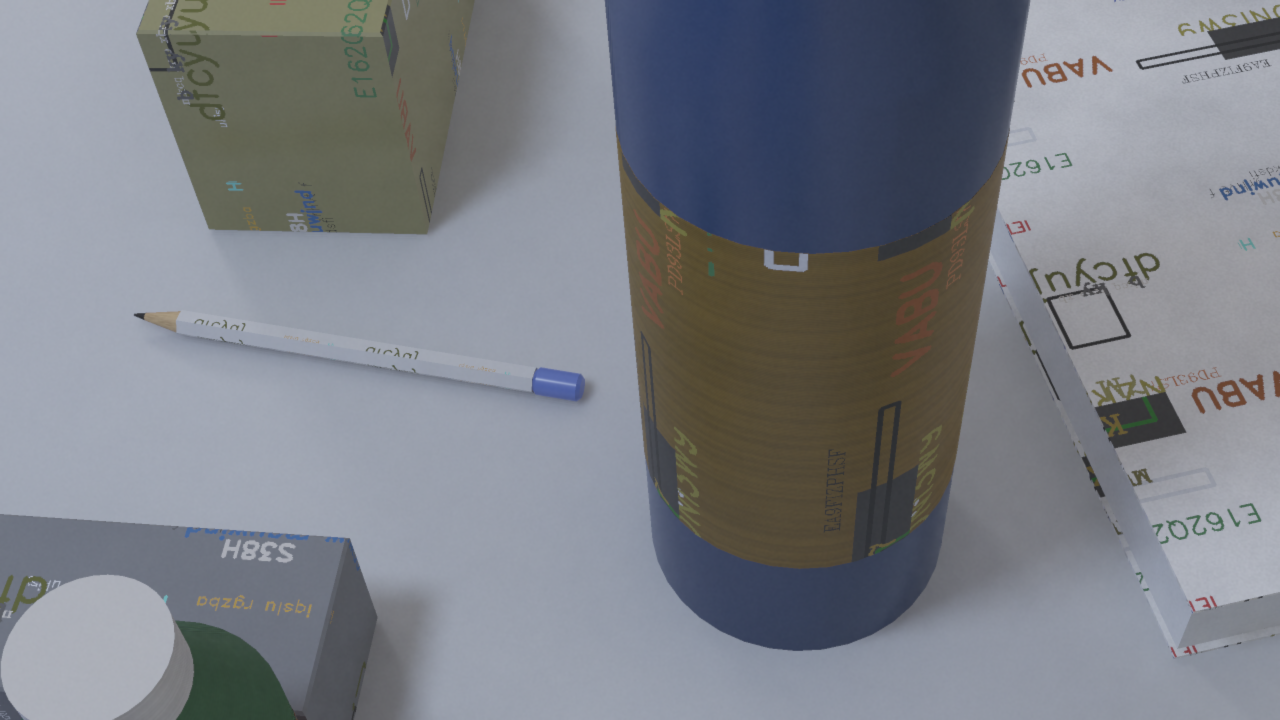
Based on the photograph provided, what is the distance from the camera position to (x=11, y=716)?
15.72 inches

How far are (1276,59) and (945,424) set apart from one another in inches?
8.34

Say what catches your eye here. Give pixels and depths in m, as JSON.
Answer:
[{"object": "pencil", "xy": [373, 353], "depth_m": 0.484}]

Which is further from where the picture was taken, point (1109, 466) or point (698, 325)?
point (1109, 466)

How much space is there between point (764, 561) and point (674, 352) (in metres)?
0.07

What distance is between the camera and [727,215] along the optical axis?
0.31 meters

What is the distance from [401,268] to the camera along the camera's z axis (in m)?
0.51

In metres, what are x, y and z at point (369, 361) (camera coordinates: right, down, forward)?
(-0.076, 0.000, 0.485)

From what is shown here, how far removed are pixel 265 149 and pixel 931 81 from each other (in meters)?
0.26

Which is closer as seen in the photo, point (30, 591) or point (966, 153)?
point (966, 153)

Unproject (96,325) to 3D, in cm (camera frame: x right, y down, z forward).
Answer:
(-16.0, -1.0, 50.5)

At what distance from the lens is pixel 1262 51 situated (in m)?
0.52

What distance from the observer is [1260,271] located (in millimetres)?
464

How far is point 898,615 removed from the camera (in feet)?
1.42

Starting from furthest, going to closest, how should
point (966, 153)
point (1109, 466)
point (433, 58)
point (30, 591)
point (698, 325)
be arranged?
point (433, 58)
point (1109, 466)
point (30, 591)
point (698, 325)
point (966, 153)

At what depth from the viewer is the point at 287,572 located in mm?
403

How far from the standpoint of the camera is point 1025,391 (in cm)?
47.3

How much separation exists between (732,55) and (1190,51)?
0.28m
